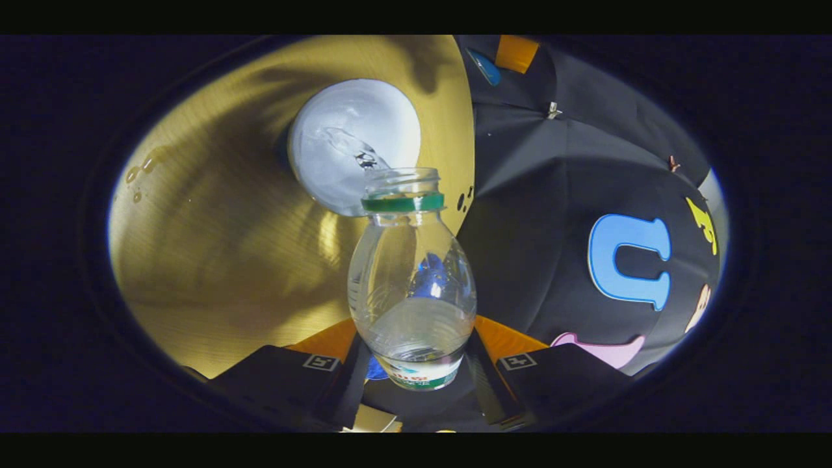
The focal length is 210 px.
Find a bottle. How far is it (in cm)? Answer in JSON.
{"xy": [411, 290], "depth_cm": 8.4}
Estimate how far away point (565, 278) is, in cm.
39.3
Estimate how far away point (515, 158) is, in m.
0.499
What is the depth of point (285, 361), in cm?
6.0
